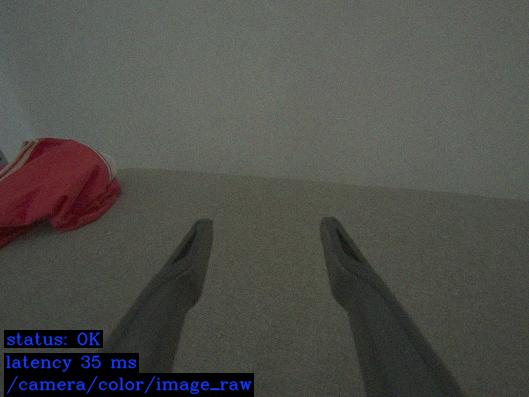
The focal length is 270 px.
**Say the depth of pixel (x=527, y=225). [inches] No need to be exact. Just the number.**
11

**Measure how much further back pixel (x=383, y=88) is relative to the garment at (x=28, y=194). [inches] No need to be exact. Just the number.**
6

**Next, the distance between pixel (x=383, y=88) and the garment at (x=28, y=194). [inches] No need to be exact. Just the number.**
23

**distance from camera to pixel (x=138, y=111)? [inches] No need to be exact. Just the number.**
31

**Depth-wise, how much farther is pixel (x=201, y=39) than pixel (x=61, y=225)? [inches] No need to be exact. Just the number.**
10

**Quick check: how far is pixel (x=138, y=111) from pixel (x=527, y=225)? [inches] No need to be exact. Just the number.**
34

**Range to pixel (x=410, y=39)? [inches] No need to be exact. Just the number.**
19

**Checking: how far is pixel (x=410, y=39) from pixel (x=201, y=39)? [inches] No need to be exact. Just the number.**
17

